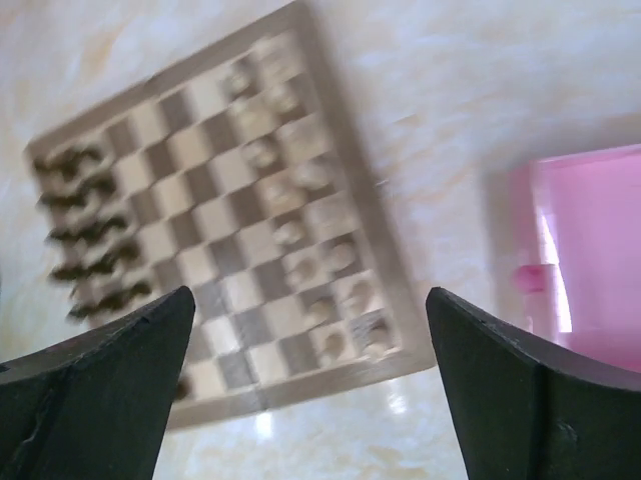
How far does the camera sit from the board seen at x=300, y=385?
Options: 144 mm | 311 mm | 672 mm | 66 mm
311 mm
Depth-wise, point x=226, y=182 or point x=55, y=104: which comes first?
Options: point x=55, y=104 | point x=226, y=182
point x=226, y=182
I need the actual distance from the board seen at x=300, y=385 to point x=55, y=104, not the on-screen one.
Options: 349 mm | 608 mm
349 mm
Who's farther from the camera here, point x=324, y=361 or point x=23, y=209?
Options: point x=324, y=361 | point x=23, y=209
point x=23, y=209
Give me the direct distance from point x=354, y=53 to point x=226, y=182.
Options: 142 mm | 206 mm
142 mm
What's the distance from my viewpoint to point x=171, y=296?
Options: 77 mm | 129 mm
129 mm
Estimate how far from the lens point x=354, y=53 is.
Options: 304 mm | 144 mm
304 mm
From this vantage point, how far off is point x=185, y=43?
Options: 208 mm | 336 mm
336 mm
